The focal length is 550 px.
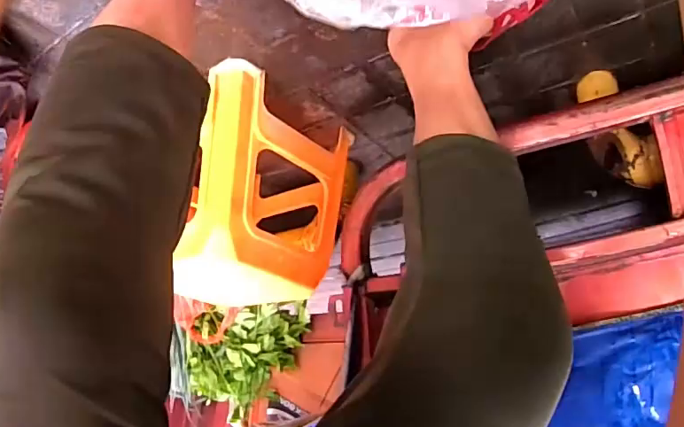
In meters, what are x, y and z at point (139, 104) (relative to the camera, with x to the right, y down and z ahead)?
(-0.132, -0.073, 0.338)

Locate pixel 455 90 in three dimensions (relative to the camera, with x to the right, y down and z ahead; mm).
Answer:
(125, -124, 557)

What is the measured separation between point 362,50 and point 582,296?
441 millimetres

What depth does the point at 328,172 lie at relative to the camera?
34.59 inches

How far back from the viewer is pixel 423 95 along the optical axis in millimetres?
578

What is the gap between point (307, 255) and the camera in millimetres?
806

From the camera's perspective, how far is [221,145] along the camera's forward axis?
0.730m

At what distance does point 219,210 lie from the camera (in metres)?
0.711

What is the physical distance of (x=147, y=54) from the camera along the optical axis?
14.16 inches

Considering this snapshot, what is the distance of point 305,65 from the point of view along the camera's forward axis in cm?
76.6

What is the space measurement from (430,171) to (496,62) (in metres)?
0.366

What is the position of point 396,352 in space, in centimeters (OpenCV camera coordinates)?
(4.5, 10.2, 40.1)

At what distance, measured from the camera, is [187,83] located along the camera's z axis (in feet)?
1.252

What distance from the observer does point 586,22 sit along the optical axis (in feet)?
2.202
